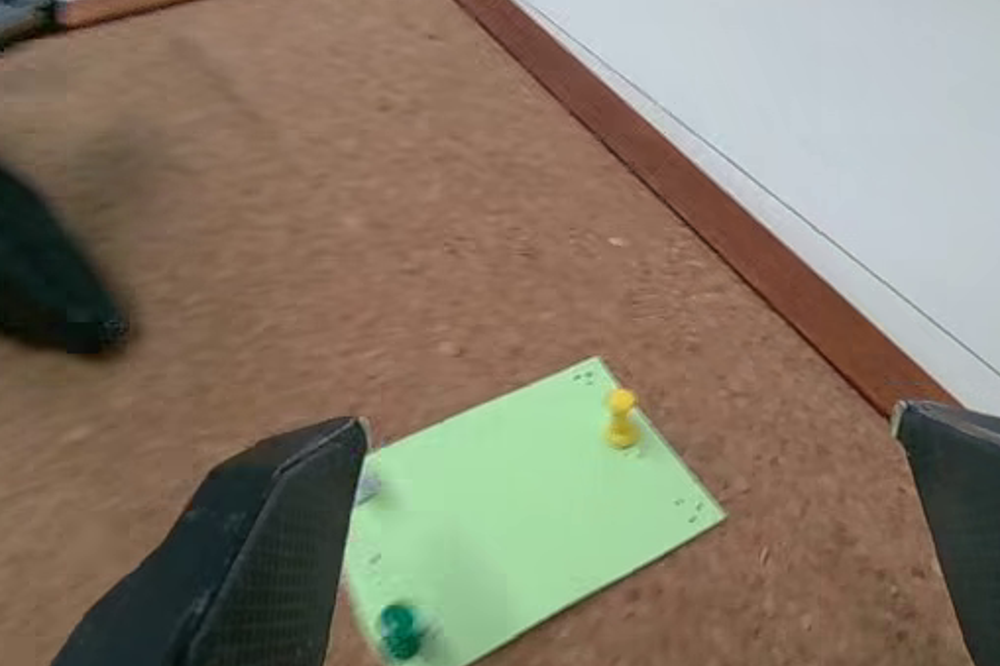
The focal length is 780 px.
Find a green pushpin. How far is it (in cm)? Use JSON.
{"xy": [399, 631], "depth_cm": 14.4}
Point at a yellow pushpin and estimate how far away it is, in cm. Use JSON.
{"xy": [619, 419], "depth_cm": 17.1}
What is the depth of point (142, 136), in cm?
23.6
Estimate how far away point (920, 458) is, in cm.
9.7
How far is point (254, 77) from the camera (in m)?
0.26
